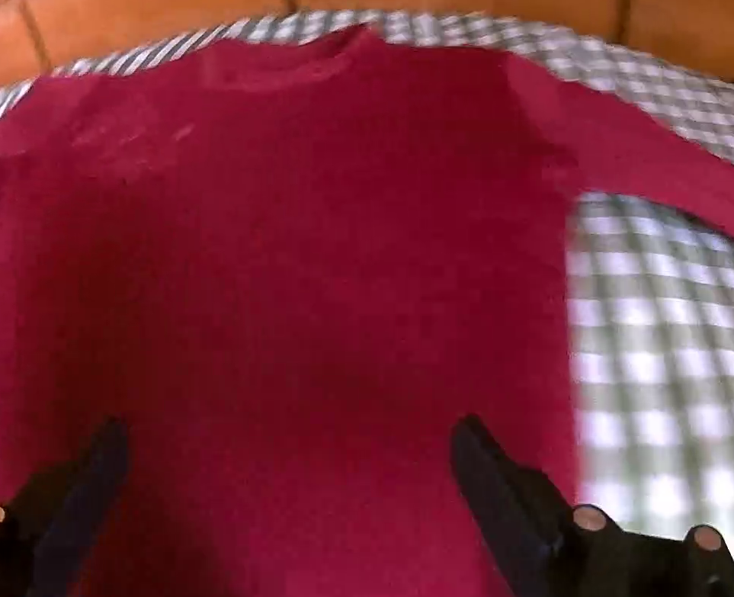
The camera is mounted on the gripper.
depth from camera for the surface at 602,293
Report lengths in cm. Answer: Estimated at 21.6 centimetres.
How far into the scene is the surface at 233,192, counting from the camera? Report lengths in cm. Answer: 25.4 centimetres or so.
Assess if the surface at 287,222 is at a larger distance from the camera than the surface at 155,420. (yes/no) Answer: yes
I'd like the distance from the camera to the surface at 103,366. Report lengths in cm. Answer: Roughly 19.3 centimetres from the viewpoint.
